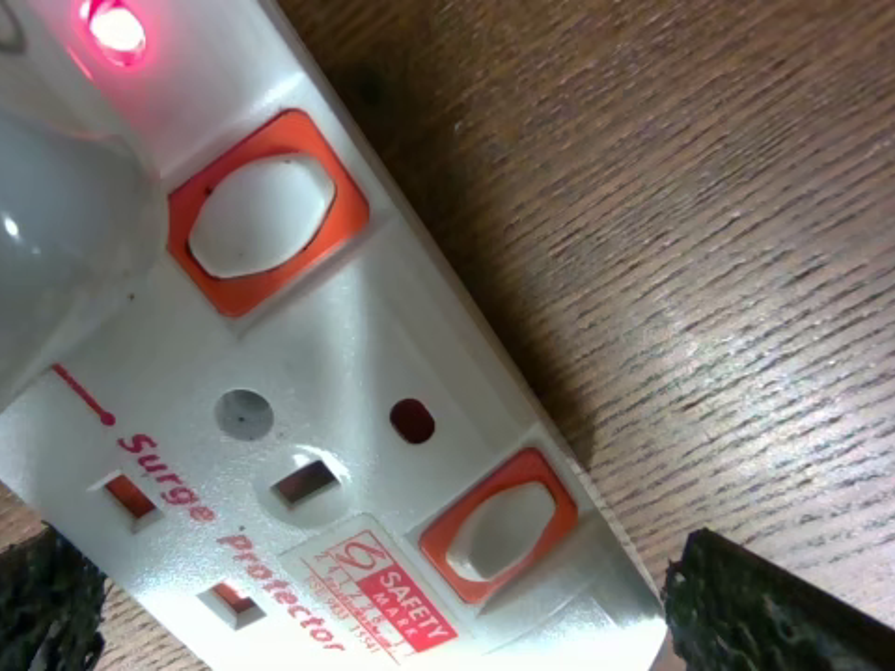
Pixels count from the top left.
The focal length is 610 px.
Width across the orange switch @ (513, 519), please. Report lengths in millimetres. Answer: 21
